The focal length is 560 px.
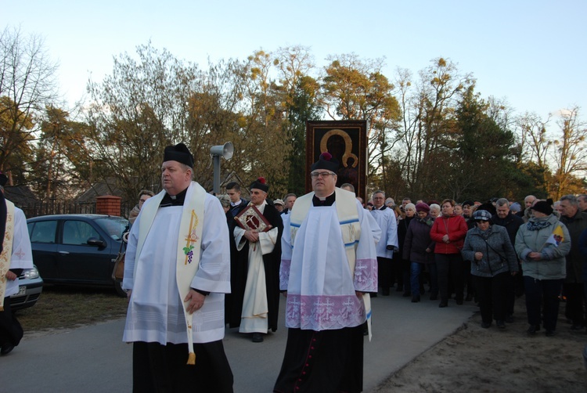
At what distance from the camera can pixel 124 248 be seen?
927 cm

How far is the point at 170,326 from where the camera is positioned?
397cm

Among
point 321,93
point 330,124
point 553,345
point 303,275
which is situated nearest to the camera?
point 303,275

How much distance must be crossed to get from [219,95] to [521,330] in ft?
60.1

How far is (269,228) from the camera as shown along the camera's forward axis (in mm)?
7641

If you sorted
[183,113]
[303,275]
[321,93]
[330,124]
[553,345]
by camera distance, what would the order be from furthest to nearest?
1. [321,93]
2. [183,113]
3. [330,124]
4. [553,345]
5. [303,275]

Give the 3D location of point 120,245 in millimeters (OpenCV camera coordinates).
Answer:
(-3376, 953, 10867)

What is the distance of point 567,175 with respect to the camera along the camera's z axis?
45000mm

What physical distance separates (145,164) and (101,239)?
39.9 ft

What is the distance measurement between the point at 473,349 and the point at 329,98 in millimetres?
36439

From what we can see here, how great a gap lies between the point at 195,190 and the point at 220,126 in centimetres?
2038

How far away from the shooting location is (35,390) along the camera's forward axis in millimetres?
5199

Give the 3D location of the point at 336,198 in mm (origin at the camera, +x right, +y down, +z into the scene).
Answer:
(399, 18, 5125)

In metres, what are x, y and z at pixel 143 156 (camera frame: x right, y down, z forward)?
(-6.12, -1.61, 22.80)

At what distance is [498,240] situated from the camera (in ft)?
28.0

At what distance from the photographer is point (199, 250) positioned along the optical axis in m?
4.08

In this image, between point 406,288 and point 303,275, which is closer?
point 303,275

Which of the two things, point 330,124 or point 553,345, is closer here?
point 553,345

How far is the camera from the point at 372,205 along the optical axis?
12281 millimetres

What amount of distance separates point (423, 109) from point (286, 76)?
36.0ft

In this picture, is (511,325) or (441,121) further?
(441,121)

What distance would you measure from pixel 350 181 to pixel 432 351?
421 inches

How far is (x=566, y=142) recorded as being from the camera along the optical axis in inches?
1767
